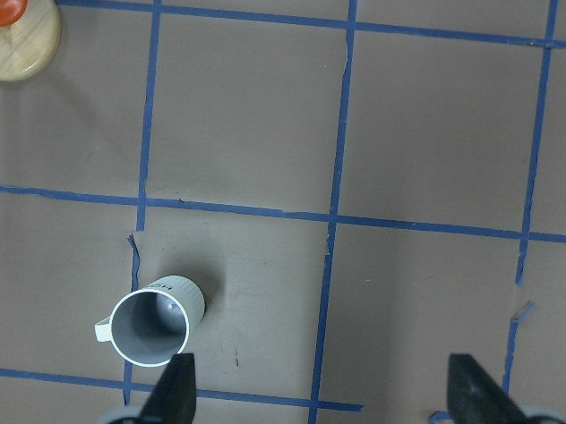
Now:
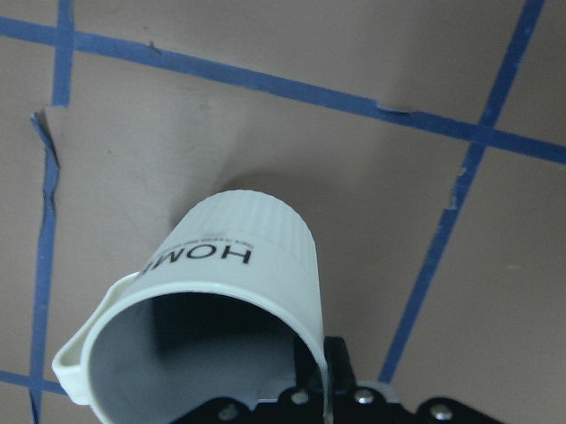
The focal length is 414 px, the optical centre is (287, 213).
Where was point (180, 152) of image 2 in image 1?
[196, 244]
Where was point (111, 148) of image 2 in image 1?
[163, 247]
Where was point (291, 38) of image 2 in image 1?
[240, 188]
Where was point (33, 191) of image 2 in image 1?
[126, 273]
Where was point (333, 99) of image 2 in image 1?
[262, 211]
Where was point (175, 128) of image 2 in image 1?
[192, 234]
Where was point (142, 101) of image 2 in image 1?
[177, 224]
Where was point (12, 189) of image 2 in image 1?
[116, 273]
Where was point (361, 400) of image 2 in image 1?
on the gripper
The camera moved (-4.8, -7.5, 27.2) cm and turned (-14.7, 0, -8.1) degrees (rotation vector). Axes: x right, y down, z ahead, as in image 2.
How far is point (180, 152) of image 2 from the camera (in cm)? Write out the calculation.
Same point in image 1: (196, 244)
Lens distortion: small
Without the rotation = (196, 244) rotated by (14.7, 0, 8.1) degrees = (198, 124)
Disparity in y = 124 − 152 = -28 px
Pixels from centre = 124 − 213 = -89 px
Depth = (focal length × move down − pixels from centre × move ahead) / disparity = (414 × (-7.5) − (-89) × 27.2) / (-28) = (-3105 − (-2420.8)) / (-28) = -684.2 / (-28) = 24.4 cm
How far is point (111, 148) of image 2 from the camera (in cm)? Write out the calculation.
Same point in image 1: (163, 247)
Lens distortion: small
Without the rotation = (163, 247) rotated by (14.7, 0, 8.1) degrees = (165, 122)
Disparity in x = 165 − 111 = 54 px
Pixels from centre = 165 − 287 = -122 px
Depth = (focal length × move right − pixels from centre × move ahead) / disparity = (414 × (-4.8) − (-122) × 27.2) / 54 = (-1987.2 − (-3318.4)) / 54 = 1331.2 / 54 = 24.7 cm
